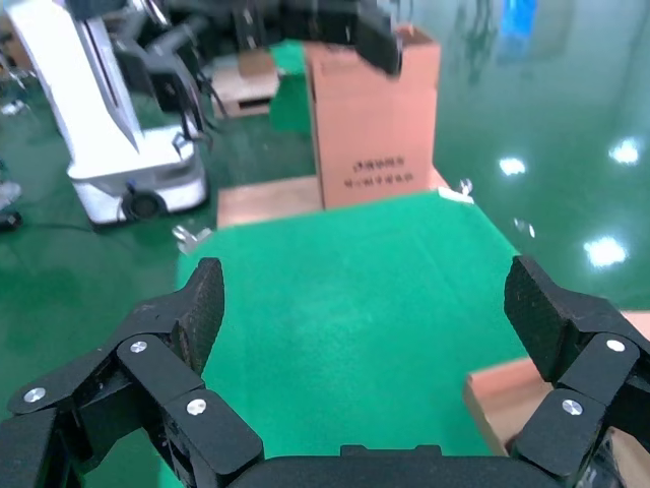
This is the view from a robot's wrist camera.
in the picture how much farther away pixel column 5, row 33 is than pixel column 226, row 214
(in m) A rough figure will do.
1.9
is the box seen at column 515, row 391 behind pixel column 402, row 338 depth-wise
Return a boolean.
False
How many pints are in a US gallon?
8 pints
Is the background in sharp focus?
No, it's blurry
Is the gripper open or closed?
The gripper is open, with its two black fingers spread wide apart.
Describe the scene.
A black two-fingered gripper is held over a table covered with a plain green cloth. Behind it are a cardboard carton with dark printing and a white and black robot-like machine. The floor is shiny green and reflects bright lights.
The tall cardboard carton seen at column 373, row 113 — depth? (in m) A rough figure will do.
1.5
